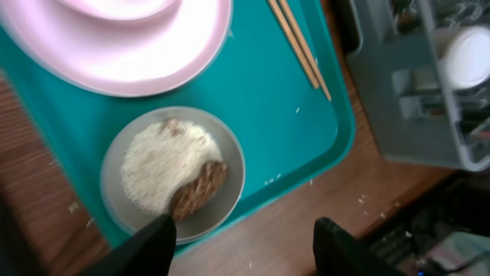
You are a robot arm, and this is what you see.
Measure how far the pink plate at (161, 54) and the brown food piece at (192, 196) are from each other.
About 5.5 inches
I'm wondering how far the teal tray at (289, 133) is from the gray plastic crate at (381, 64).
About 5.1 inches
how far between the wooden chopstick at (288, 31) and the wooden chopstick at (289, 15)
About 0.7 inches
